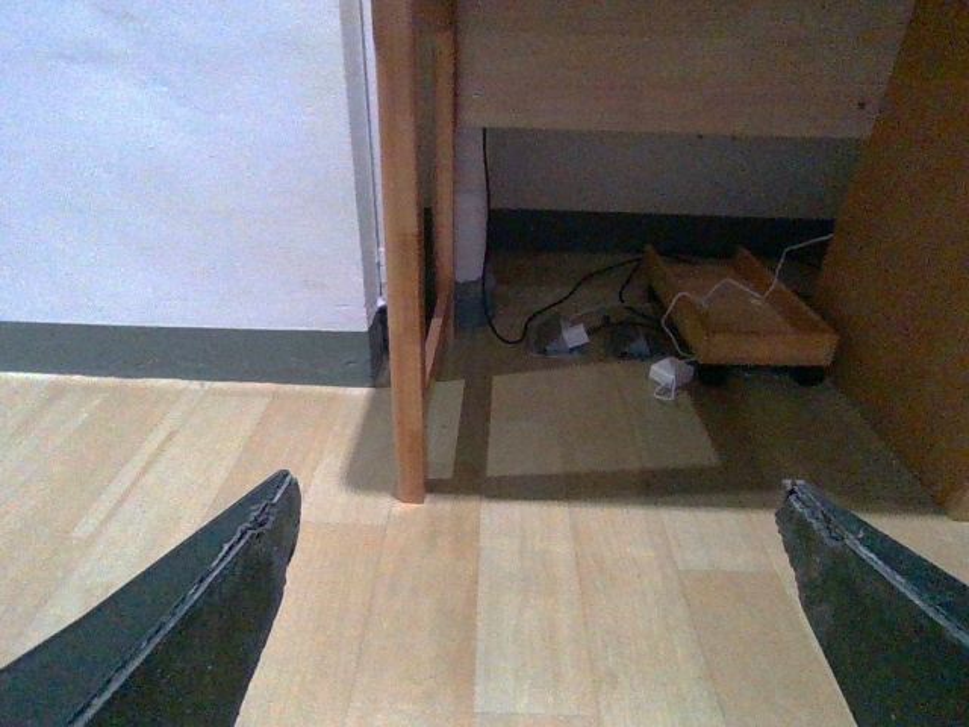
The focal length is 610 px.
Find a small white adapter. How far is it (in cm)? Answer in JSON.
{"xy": [671, 371], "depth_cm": 105.9}
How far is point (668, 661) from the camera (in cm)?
61.9
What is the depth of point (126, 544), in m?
0.753
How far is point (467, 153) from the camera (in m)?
1.034
